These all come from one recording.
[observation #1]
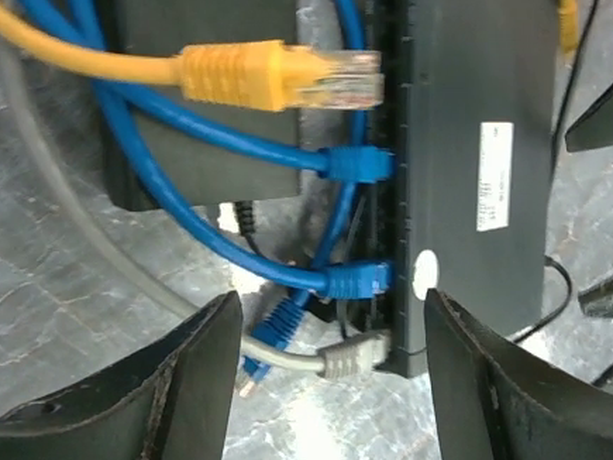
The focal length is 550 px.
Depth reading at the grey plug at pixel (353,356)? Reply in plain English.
20.7 centimetres from the camera.
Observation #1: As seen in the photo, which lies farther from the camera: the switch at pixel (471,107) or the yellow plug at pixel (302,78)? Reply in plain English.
The farther one is the switch.
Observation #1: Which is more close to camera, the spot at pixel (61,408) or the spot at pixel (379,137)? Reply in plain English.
The spot at pixel (61,408).
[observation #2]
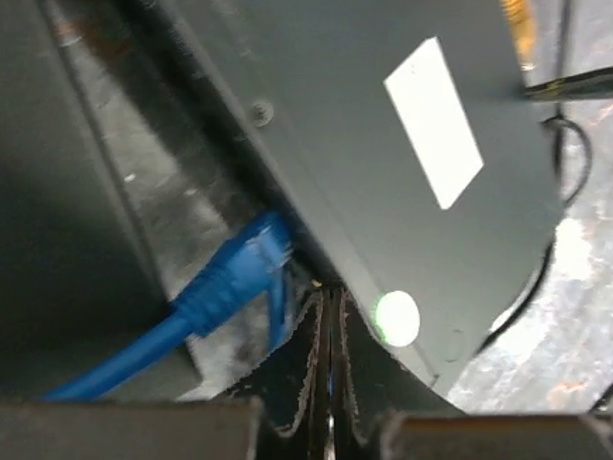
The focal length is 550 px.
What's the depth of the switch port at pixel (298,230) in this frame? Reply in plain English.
I'd estimate 13.9 centimetres.
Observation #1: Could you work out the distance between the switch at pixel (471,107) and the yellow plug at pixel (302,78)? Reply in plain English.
Approximately 12.2 centimetres.
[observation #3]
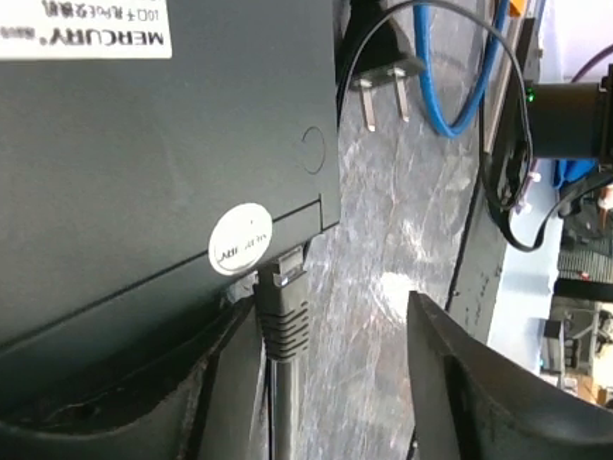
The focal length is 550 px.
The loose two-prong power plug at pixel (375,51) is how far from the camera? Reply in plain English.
It's 17.8 centimetres away.
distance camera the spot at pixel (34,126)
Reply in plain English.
It's about 7.0 centimetres away.
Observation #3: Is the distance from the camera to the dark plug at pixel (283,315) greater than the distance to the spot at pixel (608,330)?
No
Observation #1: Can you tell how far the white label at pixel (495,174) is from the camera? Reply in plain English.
Close to 23.5 centimetres.
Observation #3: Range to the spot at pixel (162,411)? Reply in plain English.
Roughly 7.5 centimetres from the viewpoint.
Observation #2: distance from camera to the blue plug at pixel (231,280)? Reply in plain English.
The blue plug at pixel (231,280) sits about 13.3 centimetres away.
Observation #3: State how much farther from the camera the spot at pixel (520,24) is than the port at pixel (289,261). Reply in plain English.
Around 33.6 centimetres deeper.
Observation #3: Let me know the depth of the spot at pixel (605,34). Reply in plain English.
That's 70.4 centimetres.
